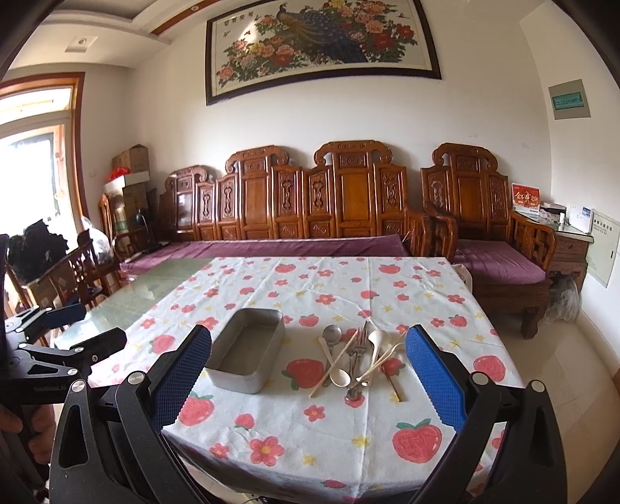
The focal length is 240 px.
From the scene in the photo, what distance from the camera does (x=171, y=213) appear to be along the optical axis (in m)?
1.89

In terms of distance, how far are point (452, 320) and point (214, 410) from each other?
1.858 feet

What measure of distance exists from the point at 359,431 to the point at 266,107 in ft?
6.19

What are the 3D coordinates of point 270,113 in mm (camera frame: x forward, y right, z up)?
(1499, -279, 1086)

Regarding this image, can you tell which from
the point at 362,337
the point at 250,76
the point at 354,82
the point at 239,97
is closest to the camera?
the point at 362,337

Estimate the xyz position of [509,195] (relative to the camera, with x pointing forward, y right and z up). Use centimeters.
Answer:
(119.8, 142.7, 47.2)

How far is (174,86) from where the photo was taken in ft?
4.99

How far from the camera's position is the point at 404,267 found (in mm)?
819

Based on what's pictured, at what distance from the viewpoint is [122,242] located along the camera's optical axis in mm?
1525

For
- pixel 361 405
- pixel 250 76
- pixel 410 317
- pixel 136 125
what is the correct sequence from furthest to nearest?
pixel 136 125
pixel 250 76
pixel 410 317
pixel 361 405

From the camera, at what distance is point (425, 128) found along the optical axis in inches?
51.03

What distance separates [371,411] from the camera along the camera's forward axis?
12.94 inches

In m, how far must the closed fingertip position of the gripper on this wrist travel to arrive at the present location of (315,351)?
0.39

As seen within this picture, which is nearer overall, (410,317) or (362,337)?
(362,337)

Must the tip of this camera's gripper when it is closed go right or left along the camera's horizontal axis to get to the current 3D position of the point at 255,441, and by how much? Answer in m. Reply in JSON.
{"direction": "left", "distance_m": 0.084}

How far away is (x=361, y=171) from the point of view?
4.810 ft

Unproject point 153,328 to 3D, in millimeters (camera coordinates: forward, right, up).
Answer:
(574, -456, -197)

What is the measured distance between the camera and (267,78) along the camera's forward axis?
4.505ft

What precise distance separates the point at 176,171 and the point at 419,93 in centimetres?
206.9

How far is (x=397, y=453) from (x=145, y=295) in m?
0.94

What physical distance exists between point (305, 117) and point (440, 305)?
1.49 metres

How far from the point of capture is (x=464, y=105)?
113.5 centimetres

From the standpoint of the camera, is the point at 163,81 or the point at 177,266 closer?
the point at 177,266

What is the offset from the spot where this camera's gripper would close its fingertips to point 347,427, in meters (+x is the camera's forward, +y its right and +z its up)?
(0.177, 0.060, -0.224)

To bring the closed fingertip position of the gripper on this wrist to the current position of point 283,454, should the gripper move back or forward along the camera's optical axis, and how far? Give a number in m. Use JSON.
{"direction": "forward", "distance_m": 0.137}

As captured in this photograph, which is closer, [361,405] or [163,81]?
[361,405]

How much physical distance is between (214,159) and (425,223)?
1.65m
